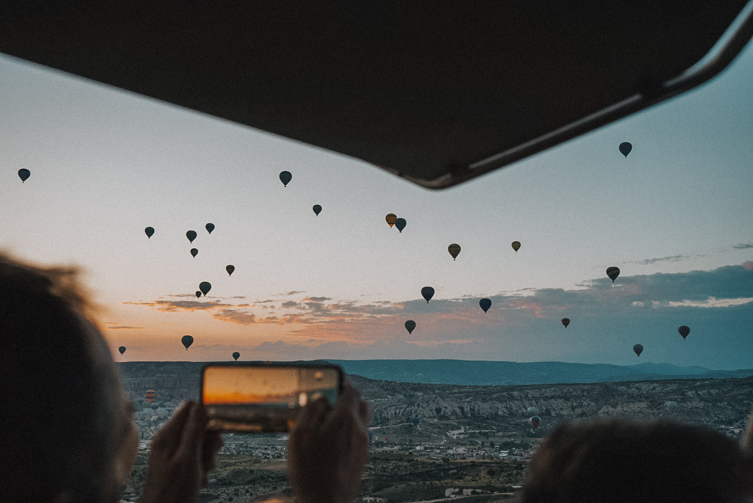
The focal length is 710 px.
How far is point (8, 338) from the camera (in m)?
0.48
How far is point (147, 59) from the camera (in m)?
0.98
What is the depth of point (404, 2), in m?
0.94
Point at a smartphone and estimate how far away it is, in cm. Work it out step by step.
Pixel: (264, 394)
Edge pixels: (202, 402), (341, 383)
Apparent span = √((341 - 202)² + (402 - 383)²) = 140 px
Actual span ≈ 14.6 cm
Depth = focal length · actual span / apparent span = 710 · 14.6 / 140 = 74.0 cm
